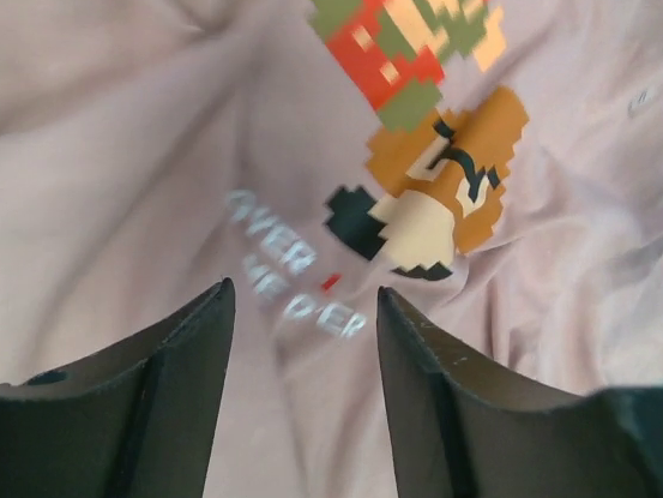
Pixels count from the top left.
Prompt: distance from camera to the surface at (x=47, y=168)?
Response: Approximately 0.172 m

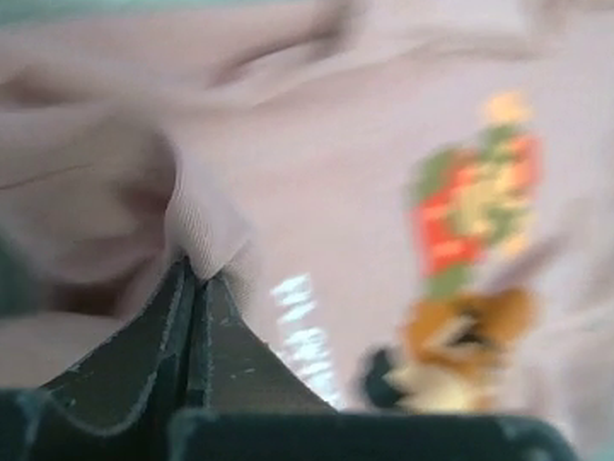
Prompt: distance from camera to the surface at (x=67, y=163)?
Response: Approximately 0.179 m

